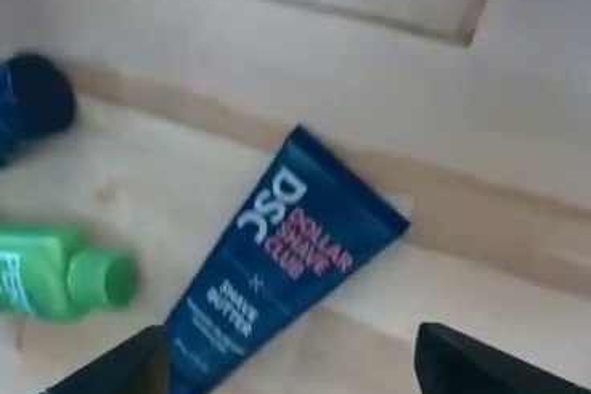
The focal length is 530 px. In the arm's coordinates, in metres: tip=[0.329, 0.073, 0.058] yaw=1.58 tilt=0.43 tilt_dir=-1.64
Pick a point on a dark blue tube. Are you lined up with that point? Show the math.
Dark blue tube: pixel (281, 267)
Where the gripper would land: (375, 264)
Gap right in the image ≈ -0.027 m
Gap up in the image ≈ -0.001 m
Image right, in the arm's axes = (cos(yaw), sin(yaw)) = (cos(1.58), sin(1.58)) = (-0.009, 1.000)
Image up, in the arm's axes = (-sin(yaw), cos(yaw)) = (-1.000, -0.009)
Move = gap right · image right + gap up · image up = -0.027 · (-0.009, 1.000) + (-0.001) · (-1.000, -0.009) = (0.001, -0.027) m
New position = tip + move = (0.329, 0.073) + (0.001, -0.027) = (0.330, 0.046) m
Length of the move = √(0.001² + (-0.027)²) = 0.027 m
Lined up (within 0.02 m)? 0.027 ≥ 0.02, so no
